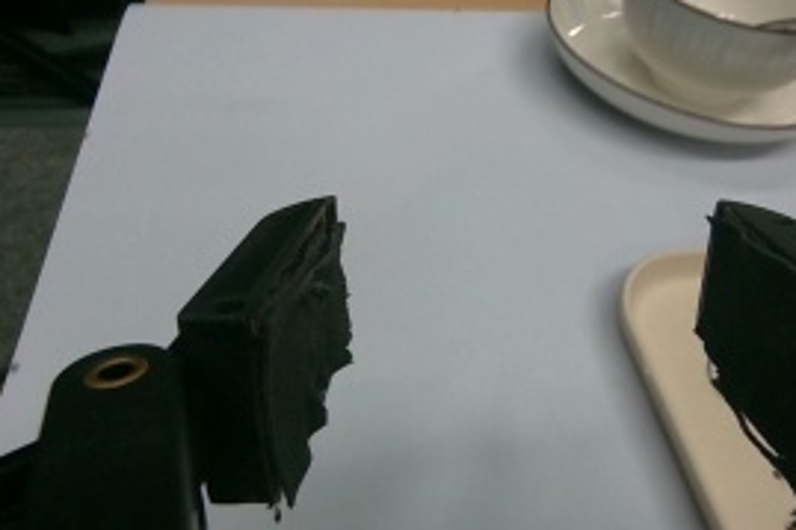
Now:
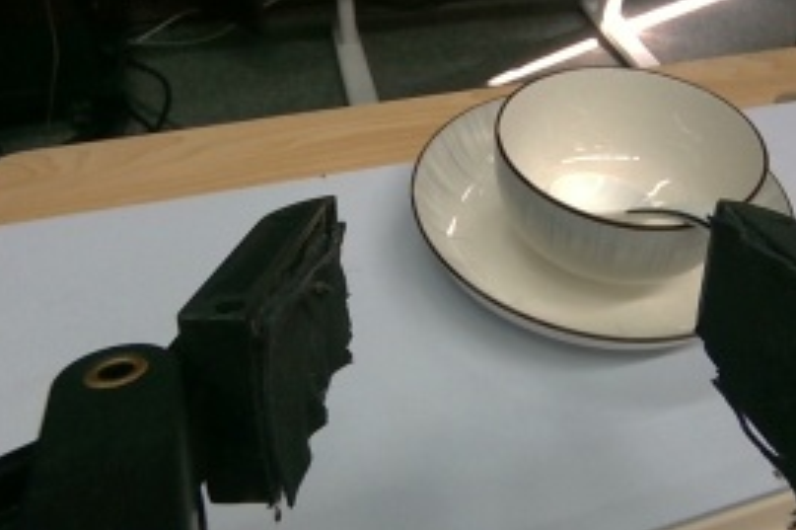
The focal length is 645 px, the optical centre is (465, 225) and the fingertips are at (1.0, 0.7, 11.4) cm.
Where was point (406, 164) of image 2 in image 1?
[526, 12]
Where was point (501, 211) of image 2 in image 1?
[618, 38]
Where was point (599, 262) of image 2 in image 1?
[707, 65]
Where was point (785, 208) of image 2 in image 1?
out of view
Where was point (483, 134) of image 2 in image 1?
out of view
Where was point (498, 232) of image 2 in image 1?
[609, 57]
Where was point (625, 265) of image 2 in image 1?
[731, 68]
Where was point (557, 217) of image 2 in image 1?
[683, 19]
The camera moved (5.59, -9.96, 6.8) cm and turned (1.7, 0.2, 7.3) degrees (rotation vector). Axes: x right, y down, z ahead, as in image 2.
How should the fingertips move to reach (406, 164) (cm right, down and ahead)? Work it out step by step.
Match in image 1: (526, 12)
Lens distortion: small
With the camera's turn undone = (526, 12) rotated by (-1.7, -0.2, -7.3) degrees = (497, 27)
Shift in y = 27 − 164 = -137 px
Pixels from centre = 27 − 225 = -198 px
Depth = (focal length × move down − pixels from centre × move ahead) / shift = (645 × (-9.96) − (-198) × 6.8) / (-137) = (-6424.2 − (-1346.4)) / (-137) = -5077.8 / (-137) = 37.1 cm
Right of the camera = (x − centre x) × depth / focal length = (406 − 465) × 37.1 / 645 = -3.4 cm
Down from the camera = (y − centre y) × depth / focal length = (164 − 225) × 37.1 / 645 = -3.5 cm
Offset = (right, down, depth) − fingertips = (-3.4, -3.5, 37.1) − (1.0, 0.7, 11.4) = (-4.4, -4.2, 25.7) cm
Between the fingers? no
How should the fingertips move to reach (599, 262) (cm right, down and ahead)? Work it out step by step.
Match in image 1: (707, 65)
Lens distortion: small
With the camera's turn undone = (707, 65) rotated by (-1.7, -0.2, -7.3) degrees = (682, 56)
Shift in y = 56 − 262 = -206 px
Pixels from centre = 56 − 225 = -169 px
Depth = (focal length × move down − pixels from centre × move ahead) / shift = (645 × (-9.96) − (-169) × 6.8) / (-206) = (-6424.2 − (-1149.2)) / (-206) = -5275 / (-206) = 25.6 cm
Right of the camera = (x − centre x) × depth / focal length = (599 − 465) × 25.6 / 645 = 5.3 cm
Down from the camera = (y − centre y) × depth / focal length = (262 − 225) × 25.6 / 645 = 1.5 cm
Offset = (right, down, depth) − fingertips = (5.3, 1.5, 25.6) − (1.0, 0.7, 11.4) = (4.3, 0.8, 14.2) cm
Between the fingers? no
